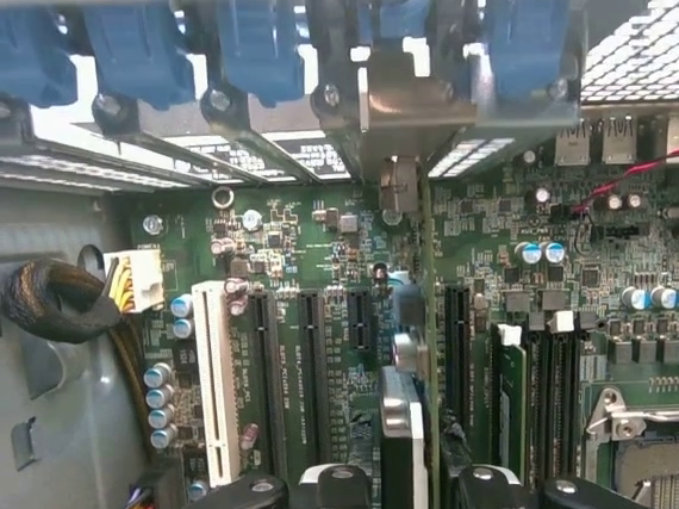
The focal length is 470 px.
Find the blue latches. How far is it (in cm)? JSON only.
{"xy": [256, 47], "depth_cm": 7.0}
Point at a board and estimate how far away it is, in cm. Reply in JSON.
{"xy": [299, 227], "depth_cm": 19.7}
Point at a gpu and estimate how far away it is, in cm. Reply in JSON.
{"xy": [403, 435], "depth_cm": 12.8}
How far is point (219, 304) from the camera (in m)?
0.192
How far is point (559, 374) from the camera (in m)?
0.202
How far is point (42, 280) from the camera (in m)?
0.140
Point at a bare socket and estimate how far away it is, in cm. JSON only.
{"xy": [668, 452], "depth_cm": 20.7}
